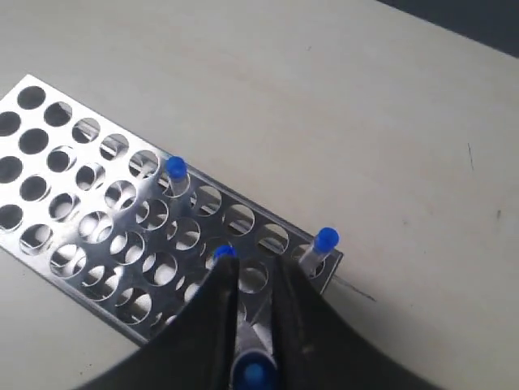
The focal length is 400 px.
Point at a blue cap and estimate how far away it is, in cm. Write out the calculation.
Position in the image: (327, 239)
Endpoints: (318, 251), (334, 229)
Apparent span = √((334 − 318)² + (251 − 229)²) = 27 px
Real span ≈ 1.5 cm
Depth = focal length × real span / apparent span = 400 × 1.5 / 27 = 22.2 cm
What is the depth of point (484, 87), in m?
0.40
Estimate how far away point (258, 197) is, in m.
0.36
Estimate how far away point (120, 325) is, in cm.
23.7
